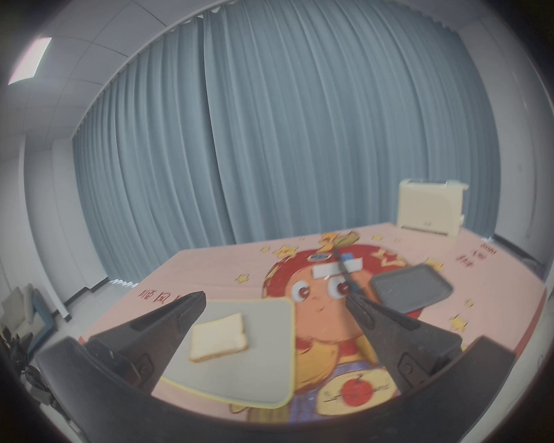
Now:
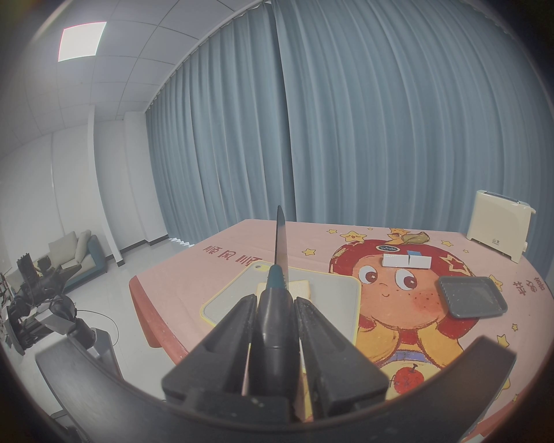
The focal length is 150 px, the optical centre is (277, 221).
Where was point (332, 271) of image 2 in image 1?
[266, 295]
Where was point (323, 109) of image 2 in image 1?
[246, 126]
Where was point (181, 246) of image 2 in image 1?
[125, 287]
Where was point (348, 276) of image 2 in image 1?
[281, 298]
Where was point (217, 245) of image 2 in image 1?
[151, 287]
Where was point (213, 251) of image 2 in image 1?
[148, 295]
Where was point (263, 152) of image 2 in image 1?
[192, 174]
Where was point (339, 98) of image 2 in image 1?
[262, 113]
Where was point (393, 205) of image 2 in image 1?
[325, 208]
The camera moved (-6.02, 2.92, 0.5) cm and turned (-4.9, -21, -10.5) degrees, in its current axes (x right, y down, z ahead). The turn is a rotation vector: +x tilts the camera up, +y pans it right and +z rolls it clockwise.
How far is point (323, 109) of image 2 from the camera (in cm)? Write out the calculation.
Match in image 1: (246, 126)
Lens distortion: too large to triangulate
Estimated depth ≈ 84.4 cm
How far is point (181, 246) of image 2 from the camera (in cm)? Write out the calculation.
Match in image 1: (125, 287)
Lens distortion: too large to triangulate
Estimated depth ≈ 245.0 cm
